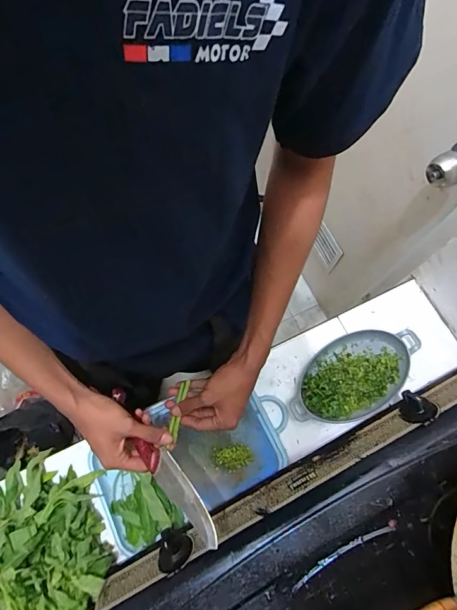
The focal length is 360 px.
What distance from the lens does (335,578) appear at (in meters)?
0.459

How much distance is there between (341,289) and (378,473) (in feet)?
2.510

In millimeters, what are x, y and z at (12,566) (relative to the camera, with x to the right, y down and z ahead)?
(-309, 374, 510)

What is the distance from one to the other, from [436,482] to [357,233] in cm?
68.3

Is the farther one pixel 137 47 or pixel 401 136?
pixel 401 136

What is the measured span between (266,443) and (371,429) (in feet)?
0.557

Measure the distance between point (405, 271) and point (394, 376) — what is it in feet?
1.034

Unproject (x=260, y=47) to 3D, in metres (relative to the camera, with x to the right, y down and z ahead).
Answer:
(0.016, -0.128, 0.177)

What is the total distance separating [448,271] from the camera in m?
0.610

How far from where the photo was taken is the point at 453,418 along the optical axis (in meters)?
0.525

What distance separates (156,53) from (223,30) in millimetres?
33

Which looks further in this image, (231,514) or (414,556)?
(231,514)

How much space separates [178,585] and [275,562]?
0.131m

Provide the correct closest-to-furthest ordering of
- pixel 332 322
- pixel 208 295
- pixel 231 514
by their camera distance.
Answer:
pixel 208 295, pixel 231 514, pixel 332 322

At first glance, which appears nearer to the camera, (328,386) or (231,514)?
(231,514)

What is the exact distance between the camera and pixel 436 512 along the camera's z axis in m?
0.468

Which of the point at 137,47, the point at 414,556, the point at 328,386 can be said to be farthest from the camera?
the point at 328,386

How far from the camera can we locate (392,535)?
0.469 meters

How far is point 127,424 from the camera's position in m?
0.452

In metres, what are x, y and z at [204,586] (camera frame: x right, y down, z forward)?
(-0.032, 0.367, 0.465)

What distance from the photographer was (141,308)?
32.7 centimetres

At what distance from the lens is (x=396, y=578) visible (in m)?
0.446

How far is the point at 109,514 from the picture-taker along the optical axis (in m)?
0.578
